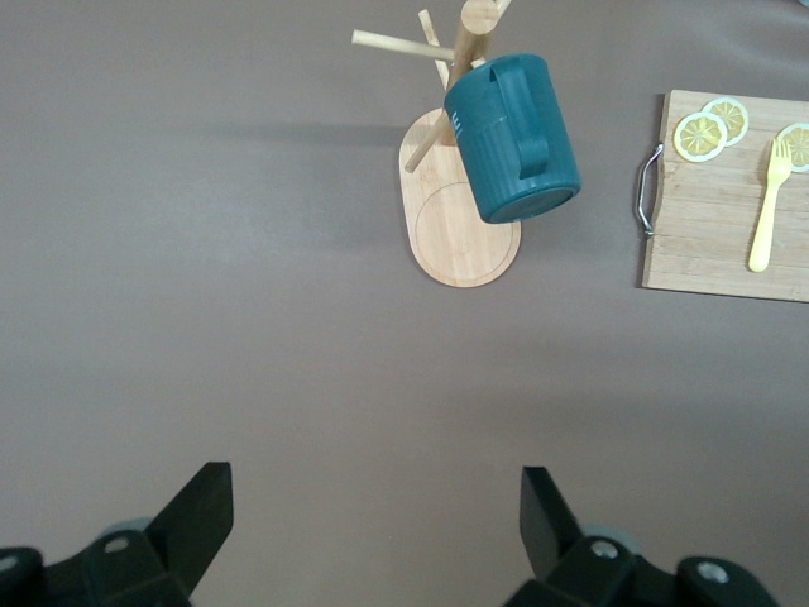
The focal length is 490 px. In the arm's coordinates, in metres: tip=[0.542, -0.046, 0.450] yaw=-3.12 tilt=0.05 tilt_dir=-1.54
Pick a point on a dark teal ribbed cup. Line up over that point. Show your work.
Dark teal ribbed cup: at (512, 141)
Going straight down, the gripper lands at: (401, 346)
Gap right in the picture ~ 0.083 m
Gap up in the picture ~ 0.166 m
Picture right, in the arm's axes = (cos(yaw), sin(yaw)) = (cos(-3.12), sin(-3.12)) = (-1.000, -0.022)
Picture up, in the arm's axes = (-sin(yaw), cos(yaw)) = (0.022, -1.000)
Move = gap right * picture right + gap up * picture up = 0.083 * (-1.000, -0.022) + 0.166 * (0.022, -1.000) = (-0.079, -0.168) m
Goal = tip + move = (0.542, -0.046) + (-0.079, -0.168) = (0.463, -0.214) m
Distance to move = sqrt((-0.079)**2 + (-0.168)**2) = 0.186 m
Lined up before the move (within 0.02 m)? 0.186 >= 0.02, so no
